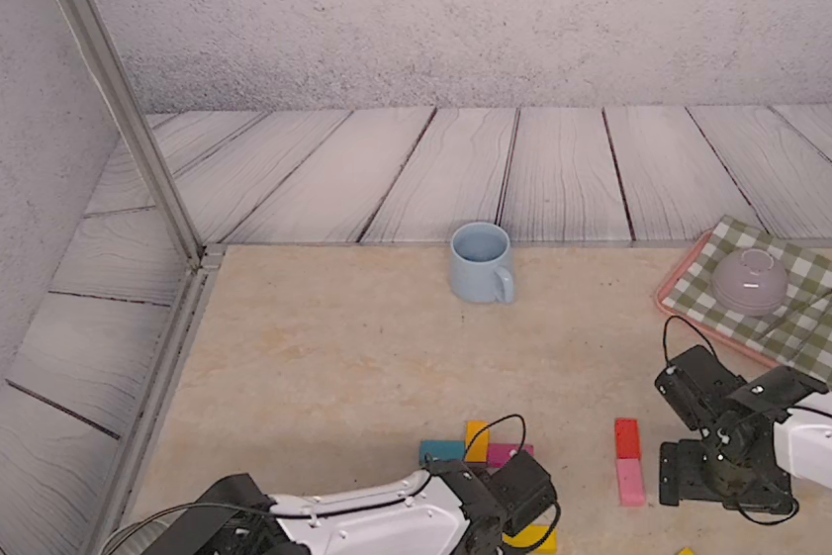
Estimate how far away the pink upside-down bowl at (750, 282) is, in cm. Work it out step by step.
Physical size ≈ 11.3 cm
Edges: (712, 282), (789, 282)
Apparent size = 789 - 712 = 77 px
Focal length ≈ 750 px
Depth = focal length · physical size / apparent size = 750 · 11.3 / 77 = 110.1 cm
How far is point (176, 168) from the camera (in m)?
1.154
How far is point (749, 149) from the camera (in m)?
1.141
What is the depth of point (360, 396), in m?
1.052
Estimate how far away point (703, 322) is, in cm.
111.5
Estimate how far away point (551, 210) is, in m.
1.225
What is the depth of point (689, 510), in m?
0.942
